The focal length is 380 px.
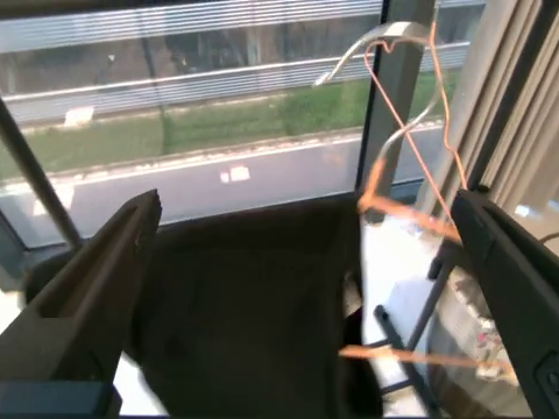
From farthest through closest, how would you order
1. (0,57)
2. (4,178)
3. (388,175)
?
(388,175) → (4,178) → (0,57)

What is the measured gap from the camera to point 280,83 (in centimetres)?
138.0

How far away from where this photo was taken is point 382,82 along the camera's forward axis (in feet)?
4.840

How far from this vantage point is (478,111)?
137.2 centimetres

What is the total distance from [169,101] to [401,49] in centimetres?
83.3

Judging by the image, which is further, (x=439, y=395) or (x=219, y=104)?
(x=219, y=104)

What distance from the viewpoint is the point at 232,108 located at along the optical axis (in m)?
1.395

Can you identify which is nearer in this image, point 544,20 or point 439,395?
point 544,20

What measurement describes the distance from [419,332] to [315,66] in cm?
96.0

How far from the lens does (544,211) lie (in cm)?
184.8

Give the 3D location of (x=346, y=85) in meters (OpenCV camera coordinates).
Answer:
(0.255, -0.476, 1.470)

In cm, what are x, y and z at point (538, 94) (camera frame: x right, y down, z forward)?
(92.0, -40.8, 136.4)

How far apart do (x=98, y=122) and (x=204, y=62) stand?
41.8cm

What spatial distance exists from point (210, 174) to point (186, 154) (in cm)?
13.7

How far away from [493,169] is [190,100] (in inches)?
47.37

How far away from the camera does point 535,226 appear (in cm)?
178.8

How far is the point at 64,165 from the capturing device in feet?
4.437

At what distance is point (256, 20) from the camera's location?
122.0 cm

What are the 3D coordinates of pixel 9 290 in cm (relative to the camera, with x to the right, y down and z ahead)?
(-103.5, 31.1, 142.5)

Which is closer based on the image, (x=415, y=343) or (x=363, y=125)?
(x=415, y=343)

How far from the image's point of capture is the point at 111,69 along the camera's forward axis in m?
1.187

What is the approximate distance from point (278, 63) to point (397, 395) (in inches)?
46.07

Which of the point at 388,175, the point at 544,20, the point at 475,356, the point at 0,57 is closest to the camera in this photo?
the point at 544,20
